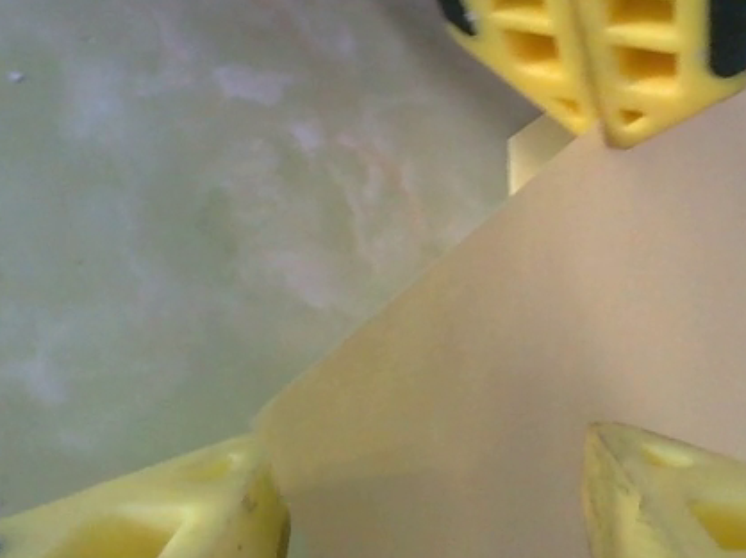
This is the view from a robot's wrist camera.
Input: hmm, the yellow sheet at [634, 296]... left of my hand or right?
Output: right
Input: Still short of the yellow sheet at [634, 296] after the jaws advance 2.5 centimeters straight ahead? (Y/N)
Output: Y
